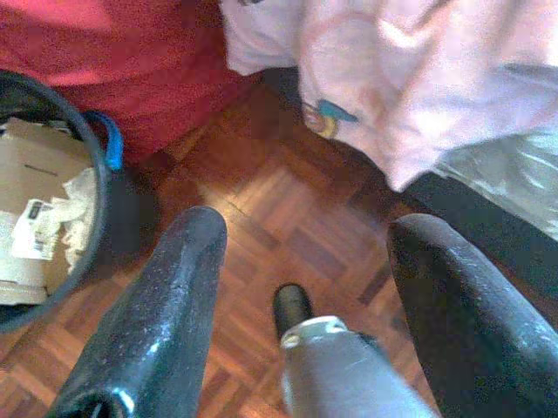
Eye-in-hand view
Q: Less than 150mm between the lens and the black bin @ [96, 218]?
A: no
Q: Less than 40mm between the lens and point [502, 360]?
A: no
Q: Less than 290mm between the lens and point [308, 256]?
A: no
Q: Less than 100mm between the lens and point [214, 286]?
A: yes
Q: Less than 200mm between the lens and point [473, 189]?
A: no
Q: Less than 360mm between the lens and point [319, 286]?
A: no
